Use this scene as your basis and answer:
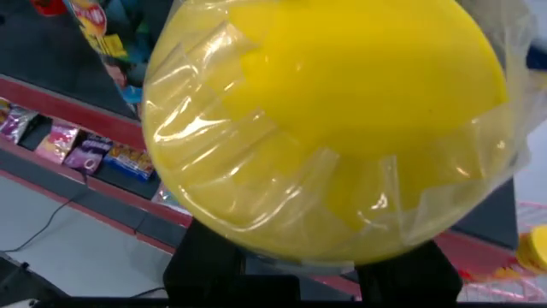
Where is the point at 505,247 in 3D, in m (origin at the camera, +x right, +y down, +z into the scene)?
(0.238, 0.092, 0.284)

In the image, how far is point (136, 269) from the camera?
44.06 inches

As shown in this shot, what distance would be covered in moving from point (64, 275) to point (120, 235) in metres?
0.245

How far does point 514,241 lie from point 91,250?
135.6 cm

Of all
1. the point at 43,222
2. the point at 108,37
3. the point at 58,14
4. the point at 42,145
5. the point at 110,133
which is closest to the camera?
the point at 108,37

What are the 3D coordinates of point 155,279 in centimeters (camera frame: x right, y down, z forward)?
(-45.3, 48.1, 110.3)

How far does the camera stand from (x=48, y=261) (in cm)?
115.7

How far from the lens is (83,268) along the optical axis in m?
1.135

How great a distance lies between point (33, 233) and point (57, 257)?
0.563ft

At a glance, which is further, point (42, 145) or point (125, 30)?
point (42, 145)

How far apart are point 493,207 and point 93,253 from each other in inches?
52.62

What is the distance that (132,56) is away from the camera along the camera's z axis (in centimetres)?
28.4

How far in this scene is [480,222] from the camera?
29.7 cm

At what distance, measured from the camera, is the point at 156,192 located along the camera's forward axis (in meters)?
0.777

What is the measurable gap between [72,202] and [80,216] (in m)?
0.074

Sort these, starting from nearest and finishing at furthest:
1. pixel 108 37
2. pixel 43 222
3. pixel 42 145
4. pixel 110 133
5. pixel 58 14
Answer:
pixel 108 37 → pixel 110 133 → pixel 58 14 → pixel 42 145 → pixel 43 222

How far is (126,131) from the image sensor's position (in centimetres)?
39.8

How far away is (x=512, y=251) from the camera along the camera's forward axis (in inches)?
11.16

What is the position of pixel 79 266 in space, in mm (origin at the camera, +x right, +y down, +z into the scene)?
(-775, 444, 1140)

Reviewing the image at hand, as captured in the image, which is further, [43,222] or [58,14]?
[43,222]

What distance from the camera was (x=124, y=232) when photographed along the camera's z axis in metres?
1.182

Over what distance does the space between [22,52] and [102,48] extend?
1.120 feet

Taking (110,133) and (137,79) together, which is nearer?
(137,79)
